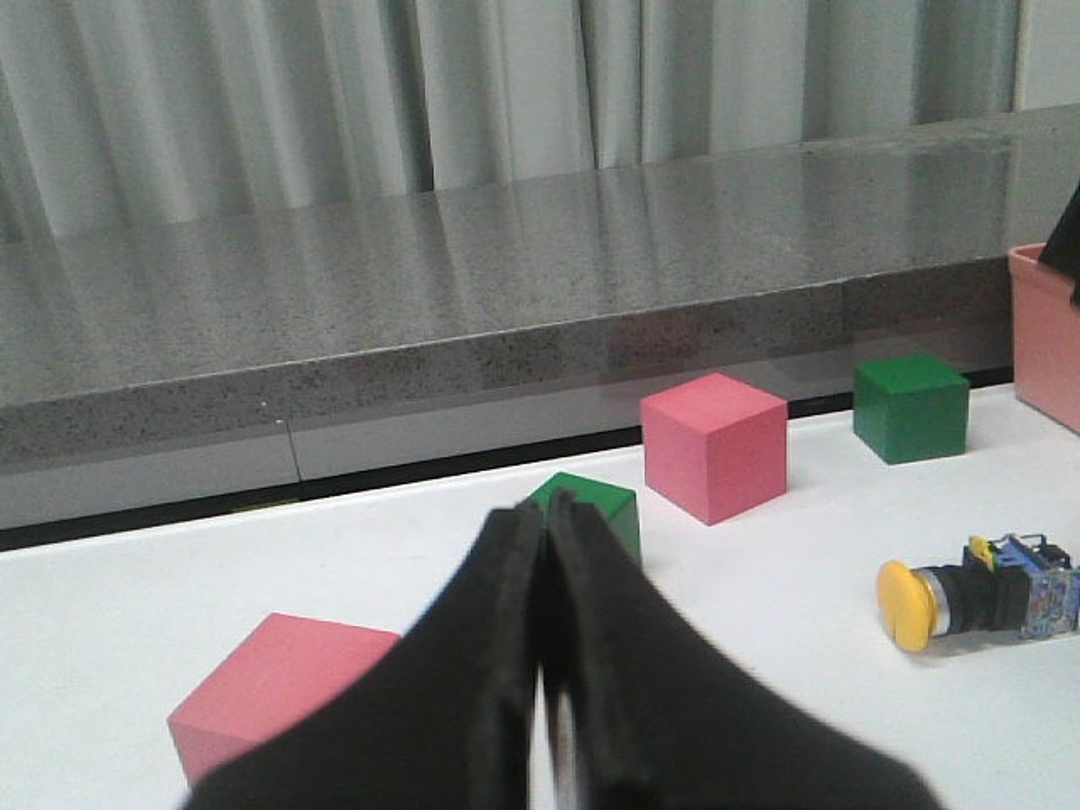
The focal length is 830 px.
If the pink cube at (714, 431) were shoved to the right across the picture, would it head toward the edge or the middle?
the edge

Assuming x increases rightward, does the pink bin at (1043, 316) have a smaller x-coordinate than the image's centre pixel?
no

